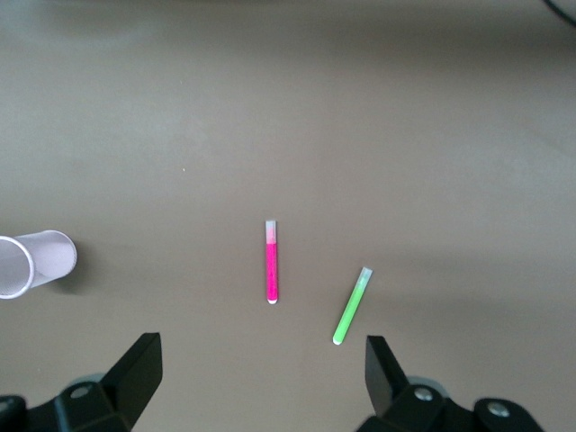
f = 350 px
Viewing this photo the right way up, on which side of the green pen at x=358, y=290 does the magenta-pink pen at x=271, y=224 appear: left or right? Left
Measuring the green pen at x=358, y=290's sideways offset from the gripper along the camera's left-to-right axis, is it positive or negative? Positive
